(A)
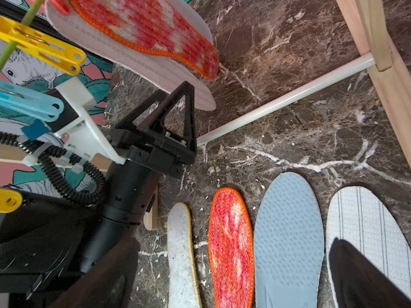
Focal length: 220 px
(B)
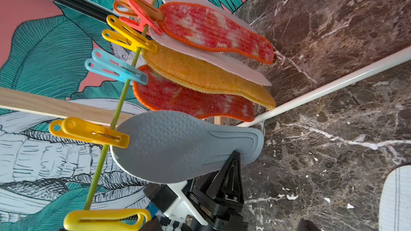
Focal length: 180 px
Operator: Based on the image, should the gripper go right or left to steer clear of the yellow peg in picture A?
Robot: right
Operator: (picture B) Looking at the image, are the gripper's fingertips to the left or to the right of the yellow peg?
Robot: right
